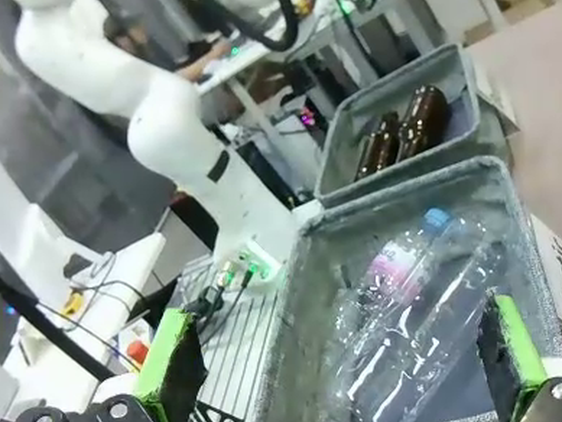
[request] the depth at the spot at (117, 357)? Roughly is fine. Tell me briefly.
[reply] The depth of the spot at (117, 357) is 38 in.
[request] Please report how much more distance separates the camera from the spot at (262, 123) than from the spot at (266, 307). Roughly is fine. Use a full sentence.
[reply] In this image, the spot at (262, 123) is behind the spot at (266, 307) by roughly 61 in.
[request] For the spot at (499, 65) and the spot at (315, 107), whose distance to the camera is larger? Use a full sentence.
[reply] Between the spot at (499, 65) and the spot at (315, 107), the object deeper in the scene is the spot at (315, 107).
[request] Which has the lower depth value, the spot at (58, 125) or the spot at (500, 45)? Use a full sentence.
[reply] Between the spot at (58, 125) and the spot at (500, 45), the one closer to the camera is the spot at (500, 45).
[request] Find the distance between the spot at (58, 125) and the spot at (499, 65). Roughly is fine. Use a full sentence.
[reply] As the crow flies, the spot at (58, 125) to the spot at (499, 65) is 132 in.
